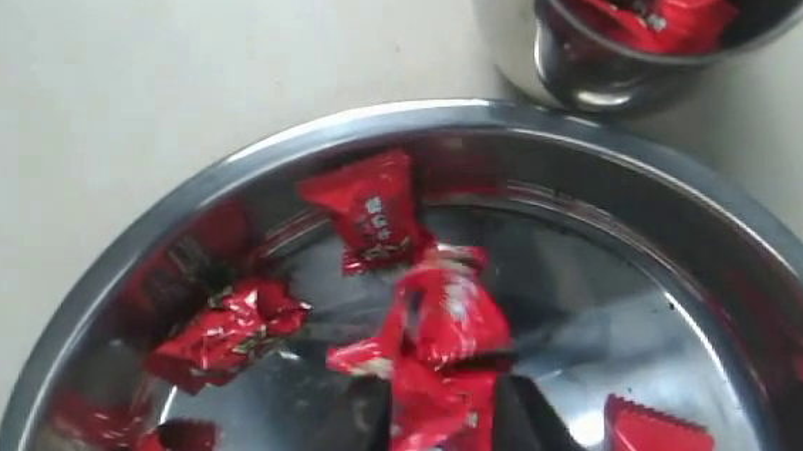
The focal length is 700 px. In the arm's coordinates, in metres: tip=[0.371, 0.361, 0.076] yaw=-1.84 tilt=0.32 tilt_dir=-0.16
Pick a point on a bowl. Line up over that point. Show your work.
Bowl: pixel (138, 253)
Going straight down, the gripper lands at: (451, 338)
Error right in the picture ≈ -0.074 m
Error up in the picture ≈ 0.025 m
Picture right, in the arm's axes = (cos(yaw), sin(yaw)) = (cos(-1.84), sin(-1.84)) = (-0.266, -0.964)
Picture up, in the arm's axes = (-sin(yaw), cos(yaw)) = (0.964, -0.266)
Move = error right × picture right + error up × picture up = -0.074 × (-0.266, -0.964) + 0.025 × (0.964, -0.266) = (0.044, 0.065) m
New position = tip + move = (0.371, 0.361) + (0.044, 0.065) = (0.415, 0.426) m
Length of the move = √(0.044² + 0.065²) = 0.078 m
Lined up to begin with (within 0.02 m)? 0.078 ≥ 0.02, so no
